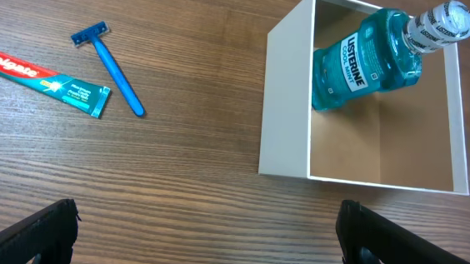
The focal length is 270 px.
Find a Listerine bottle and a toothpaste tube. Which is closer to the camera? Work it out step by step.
Listerine bottle: pixel (370, 63), depth ≈ 25.0 cm
Toothpaste tube: pixel (77, 92), depth ≈ 28.0 cm
Compare the depths: 25.0 < 28.0
Answer: Listerine bottle
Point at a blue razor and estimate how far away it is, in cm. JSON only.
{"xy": [88, 36], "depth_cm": 29.4}
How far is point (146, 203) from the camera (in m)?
0.29
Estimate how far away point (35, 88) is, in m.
0.27
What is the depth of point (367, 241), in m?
0.08
